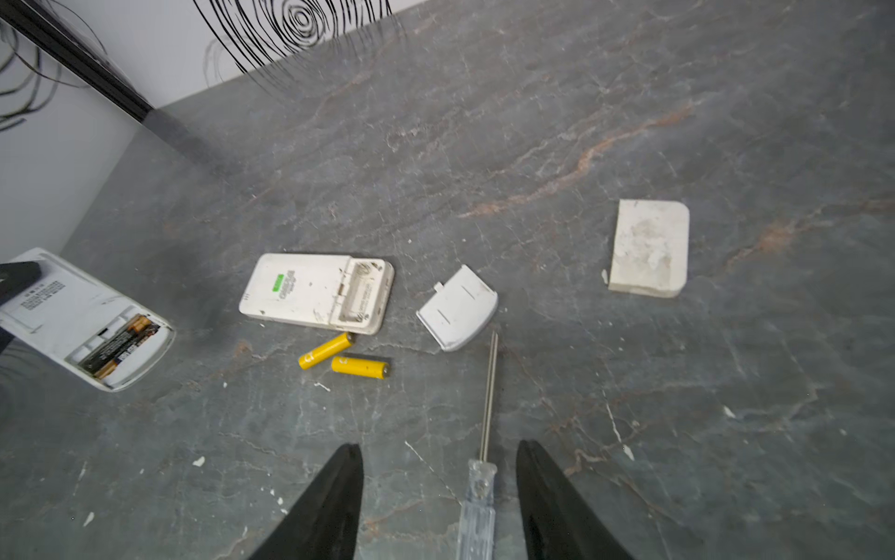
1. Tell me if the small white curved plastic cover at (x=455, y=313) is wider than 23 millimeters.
Yes.
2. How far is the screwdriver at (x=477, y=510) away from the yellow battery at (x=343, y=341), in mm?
132 millimeters.
